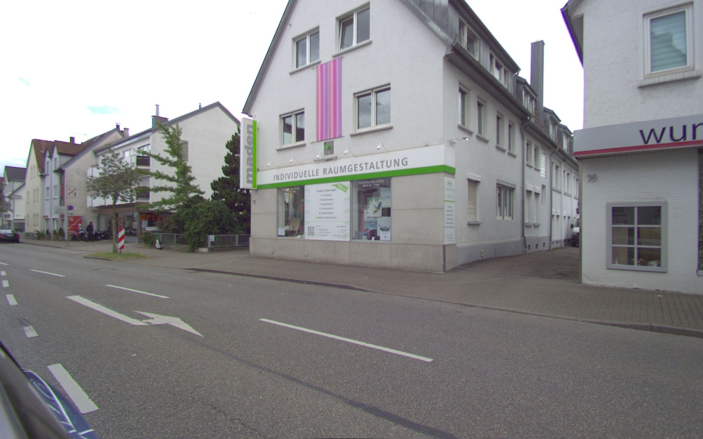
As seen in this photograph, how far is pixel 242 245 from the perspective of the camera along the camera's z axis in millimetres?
21483

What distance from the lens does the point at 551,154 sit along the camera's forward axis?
22.7 metres

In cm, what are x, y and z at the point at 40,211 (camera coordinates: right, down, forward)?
(-3653, -79, 4366)

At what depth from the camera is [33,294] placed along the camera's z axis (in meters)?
8.25

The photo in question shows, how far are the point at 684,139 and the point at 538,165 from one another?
560 inches

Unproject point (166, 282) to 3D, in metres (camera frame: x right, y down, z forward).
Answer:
(-5.08, 1.78, 10.32)

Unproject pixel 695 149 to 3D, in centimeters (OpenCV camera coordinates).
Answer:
(719, -139, 753)

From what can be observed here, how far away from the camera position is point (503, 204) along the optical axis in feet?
53.0

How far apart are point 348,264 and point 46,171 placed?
1845 inches

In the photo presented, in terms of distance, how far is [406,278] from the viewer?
10199 mm

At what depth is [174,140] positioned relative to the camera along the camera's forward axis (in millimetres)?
26776

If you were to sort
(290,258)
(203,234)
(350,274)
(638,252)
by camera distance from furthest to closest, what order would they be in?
(203,234) → (290,258) → (350,274) → (638,252)

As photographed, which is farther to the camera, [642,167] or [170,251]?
[170,251]

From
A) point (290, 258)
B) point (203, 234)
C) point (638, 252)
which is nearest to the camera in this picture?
point (638, 252)

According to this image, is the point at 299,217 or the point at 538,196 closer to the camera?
the point at 299,217

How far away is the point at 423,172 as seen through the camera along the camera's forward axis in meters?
11.4

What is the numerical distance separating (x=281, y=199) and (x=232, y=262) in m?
3.35

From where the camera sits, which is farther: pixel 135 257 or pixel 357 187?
pixel 135 257

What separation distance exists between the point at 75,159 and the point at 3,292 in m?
38.6

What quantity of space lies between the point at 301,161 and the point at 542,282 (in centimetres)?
981

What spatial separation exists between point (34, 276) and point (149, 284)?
14.8 ft

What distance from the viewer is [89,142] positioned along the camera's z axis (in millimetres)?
46278

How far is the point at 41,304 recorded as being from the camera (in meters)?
7.07
